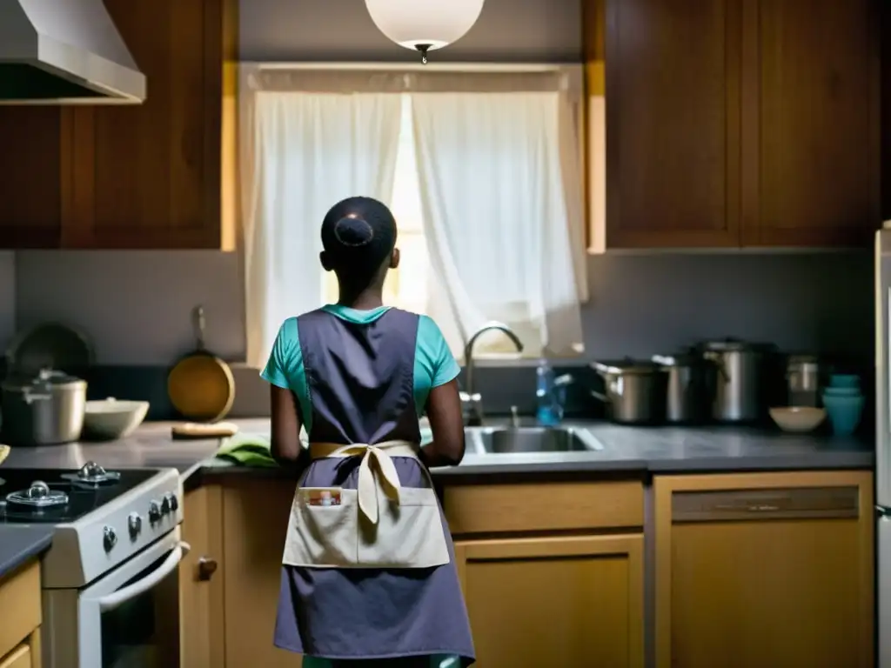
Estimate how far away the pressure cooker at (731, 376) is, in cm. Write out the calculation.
Endpoints: (734, 340), (734, 423)
True size ≈ 24.5 cm
Apparent size = 423 - 340 = 83 px
Focal length ≈ 1120 px
Depth = focal length * true size / apparent size = 1120 * 24.5 / 83 = 330.6 cm
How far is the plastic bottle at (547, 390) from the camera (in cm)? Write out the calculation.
Endpoints: (547, 363), (548, 425)
True size ≈ 19.0 cm
Apparent size = sqrt((548 - 547)^2 + (425 - 363)^2) = 62 px
Depth = focal length * true size / apparent size = 1120 * 19.0 / 62 = 343.2 cm
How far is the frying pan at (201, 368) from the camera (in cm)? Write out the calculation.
Endpoints: (192, 311), (232, 403)
True size ≈ 30.6 cm
Apparent size = sqrt((232 - 192)^2 + (403 - 311)^2) = 100 px
Depth = focal length * true size / apparent size = 1120 * 30.6 / 100 = 342.7 cm
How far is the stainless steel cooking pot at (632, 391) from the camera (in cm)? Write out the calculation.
Endpoints: (591, 391), (664, 391)
True size ≈ 21.9 cm
Apparent size = 664 - 591 = 73 px
Depth = focal length * true size / apparent size = 1120 * 21.9 / 73 = 336.0 cm
